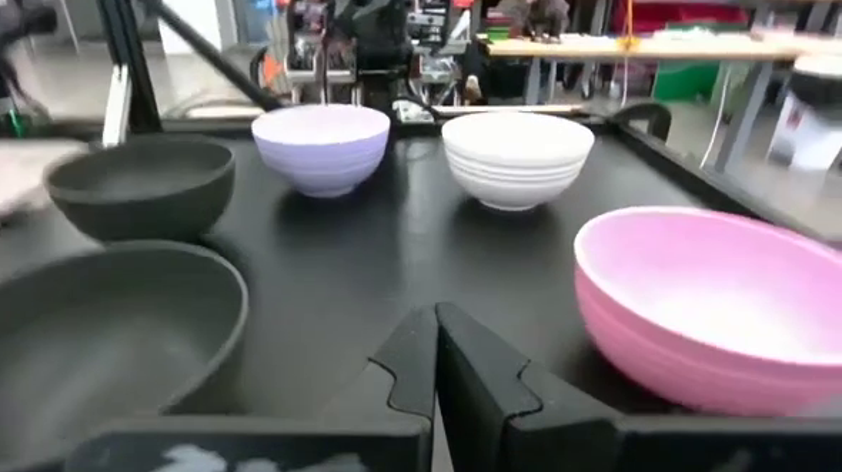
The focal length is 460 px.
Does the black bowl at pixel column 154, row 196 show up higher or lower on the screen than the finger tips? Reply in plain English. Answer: The black bowl at pixel column 154, row 196 is higher in the frame.
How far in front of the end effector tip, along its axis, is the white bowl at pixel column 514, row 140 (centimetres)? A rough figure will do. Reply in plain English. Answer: The forward distance from the fingertips along the tool axis to the white bowl at pixel column 514, row 140 is 43 cm.
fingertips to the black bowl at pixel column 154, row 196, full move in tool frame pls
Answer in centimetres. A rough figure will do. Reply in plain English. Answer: The fingertips will meet the black bowl at pixel column 154, row 196 after a gripper-frame move of 19 cm left, 3 cm down and 24 cm forward.
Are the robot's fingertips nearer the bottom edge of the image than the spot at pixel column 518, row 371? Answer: No.
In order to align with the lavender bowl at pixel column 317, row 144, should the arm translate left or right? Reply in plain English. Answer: The lavender bowl at pixel column 317, row 144 is positioned to the gripper's left.
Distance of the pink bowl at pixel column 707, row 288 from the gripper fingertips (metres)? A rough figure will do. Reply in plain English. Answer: The distance from the fingertips to the pink bowl at pixel column 707, row 288 is 0.29 m.
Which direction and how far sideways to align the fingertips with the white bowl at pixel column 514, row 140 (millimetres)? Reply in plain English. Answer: The left-right offset of the white bowl at pixel column 514, row 140 with respect to the end effector is 130 mm right.
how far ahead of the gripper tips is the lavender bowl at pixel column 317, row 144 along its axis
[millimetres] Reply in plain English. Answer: Along where the gripper points, the separation between its tips and the lavender bowl at pixel column 317, row 144 is 350 mm.
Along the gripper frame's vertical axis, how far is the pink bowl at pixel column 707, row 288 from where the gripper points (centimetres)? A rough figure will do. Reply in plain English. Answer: For the arm to point straight at the pink bowl at pixel column 707, row 288, its up/down shift in the end effector's frame is 8 cm down.
